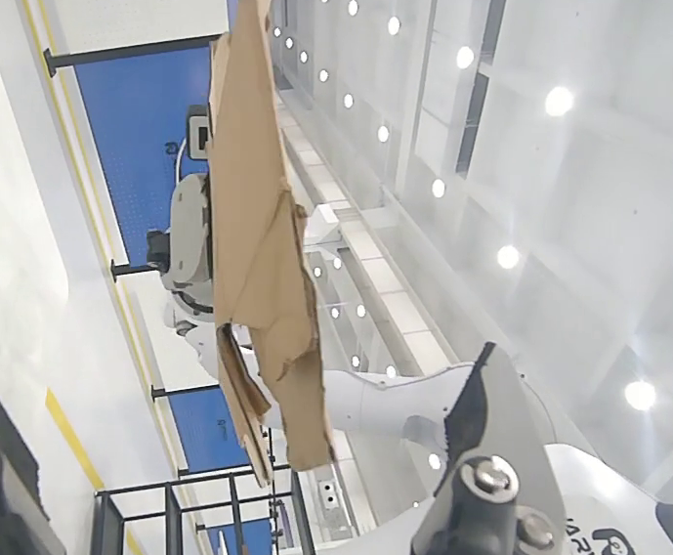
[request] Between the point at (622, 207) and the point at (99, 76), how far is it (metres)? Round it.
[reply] Between the point at (99, 76) and the point at (622, 207), the distance is 3.93 m.
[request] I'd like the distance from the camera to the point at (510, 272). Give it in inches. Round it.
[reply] From the viewpoint of this photo, the point at (510, 272) is 200 in away.
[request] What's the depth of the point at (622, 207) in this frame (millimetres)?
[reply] The point at (622, 207) sits 4121 mm from the camera.
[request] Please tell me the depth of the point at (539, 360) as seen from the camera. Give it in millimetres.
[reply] The camera is separated from the point at (539, 360) by 4875 mm.
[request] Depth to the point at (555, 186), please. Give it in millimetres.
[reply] The point at (555, 186) is at a depth of 4578 mm.
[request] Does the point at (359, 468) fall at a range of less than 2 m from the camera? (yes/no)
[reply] No
